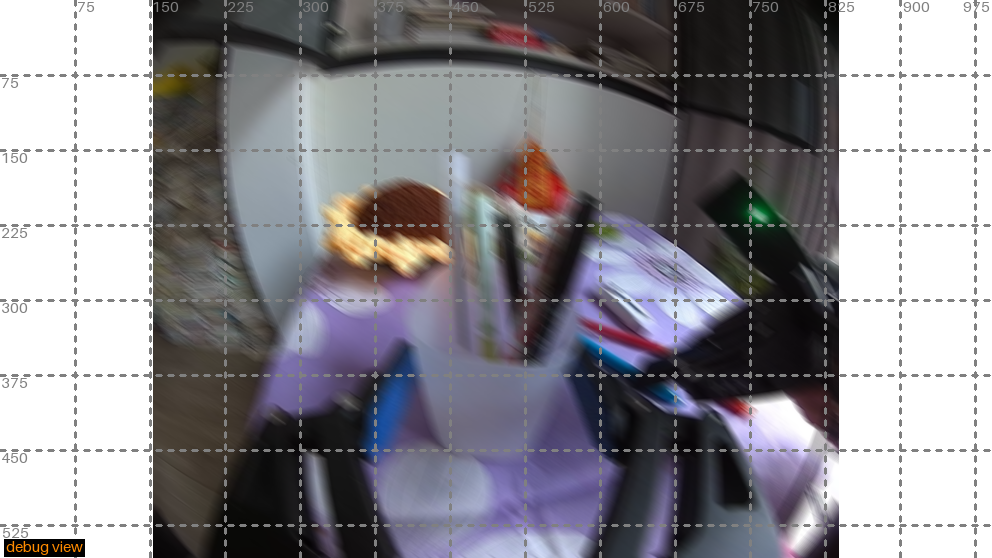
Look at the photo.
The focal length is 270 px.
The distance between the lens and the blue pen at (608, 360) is 199 mm.
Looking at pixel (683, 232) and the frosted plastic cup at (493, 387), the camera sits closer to the frosted plastic cup at (493, 387).
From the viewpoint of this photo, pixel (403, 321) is 234 mm away.
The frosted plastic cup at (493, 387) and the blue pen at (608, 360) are 148 mm apart.
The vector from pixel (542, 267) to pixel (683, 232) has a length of 966 mm.
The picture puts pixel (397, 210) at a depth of 272 mm.
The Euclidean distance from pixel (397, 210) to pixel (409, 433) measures 219 mm.
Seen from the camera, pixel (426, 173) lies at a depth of 589 mm.
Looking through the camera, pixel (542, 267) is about 113 mm away.
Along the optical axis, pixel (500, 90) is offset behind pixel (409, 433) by 376 mm.
